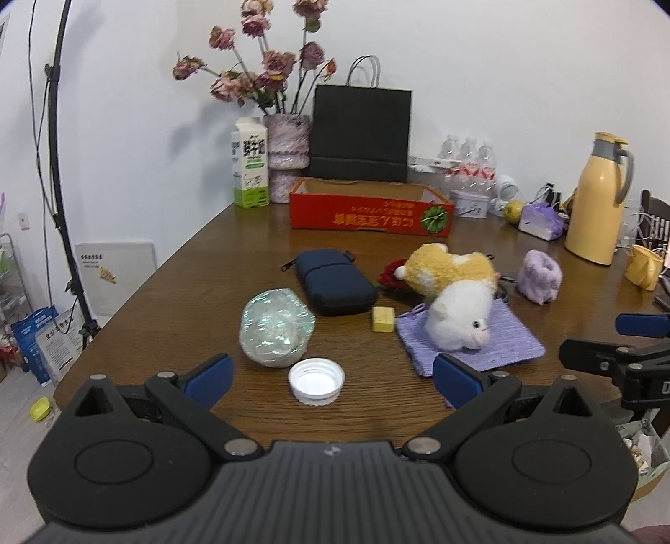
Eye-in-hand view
- Scanning the photo from top to bottom, which of the purple fuzzy cuff @ (539, 281) or the flower vase @ (286, 157) would you reach first?
[A] the flower vase [B] the purple fuzzy cuff
- [A] the flower vase
- When painting this scene from back to front, would the shiny crumpled wrap ball @ (274, 329) be painted after the purple fuzzy cuff @ (539, 281)?
[A] yes [B] no
- [A] yes
- If the two vertical halves of the frame changed places, would the purple cloth pouch @ (498, 339) be found to the right of the centre line?
[A] yes [B] no
- [B] no
- In a camera coordinate system whose z axis points into the scene, would the purple fuzzy cuff @ (539, 281) sit at a higher z than the white bottle cap @ (316, 381)?
[A] yes [B] no
- [A] yes
- In which direction, rightward or leftward from the camera, would a sideways sweep of the purple cloth pouch @ (498, 339) bring it into contact with the flower vase @ (286, 157)?
[A] rightward [B] leftward
- [B] leftward
- In standard image pixel coordinates, would the check x(the purple fuzzy cuff @ (539, 281)) < x(the small yellow block @ (383, 319)) pass?
[A] no [B] yes
- [A] no
